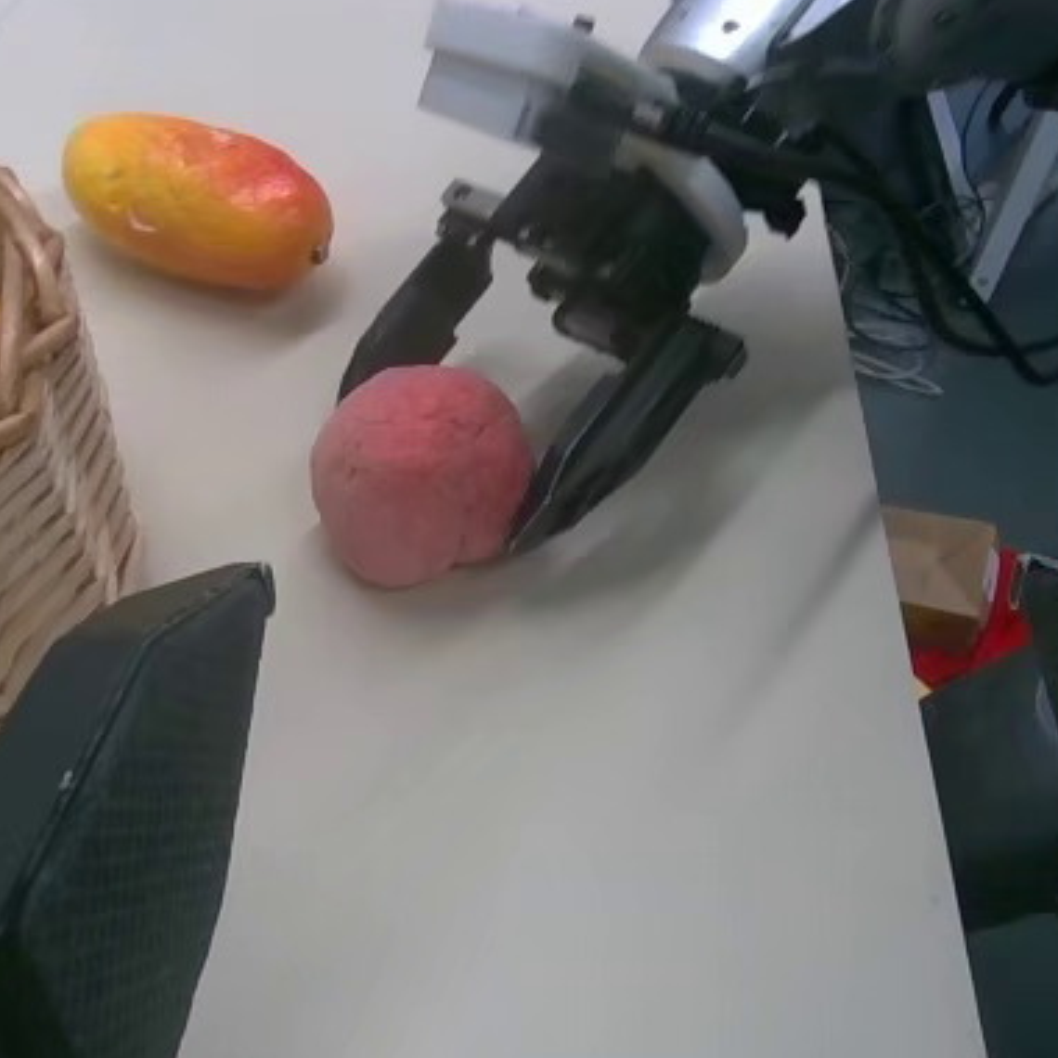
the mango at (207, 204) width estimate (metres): 0.052
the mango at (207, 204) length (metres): 0.098
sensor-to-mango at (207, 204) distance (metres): 0.360
